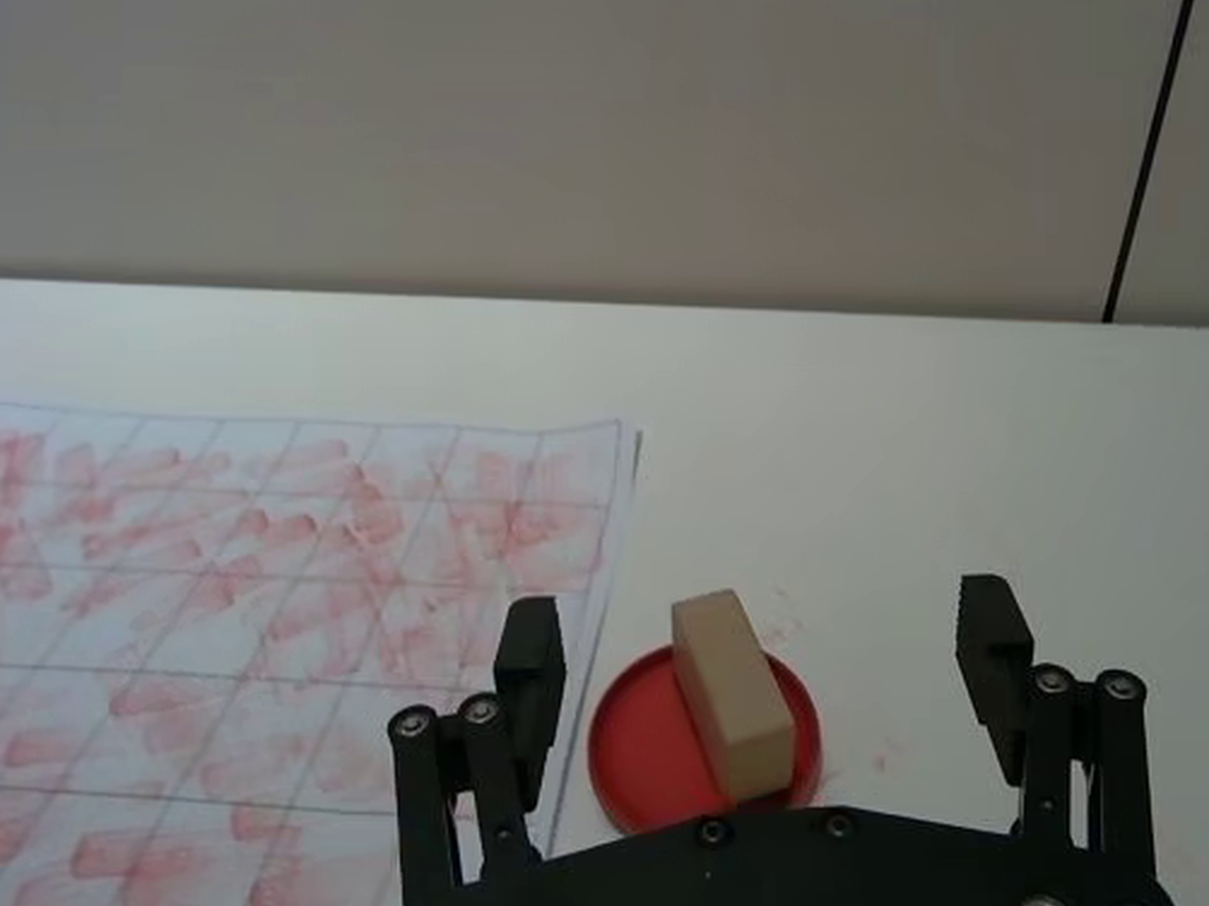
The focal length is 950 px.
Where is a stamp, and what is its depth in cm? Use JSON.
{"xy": [726, 692], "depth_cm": 24.3}
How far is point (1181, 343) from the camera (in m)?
0.428
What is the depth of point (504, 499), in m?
0.345
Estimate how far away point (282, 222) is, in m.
0.439
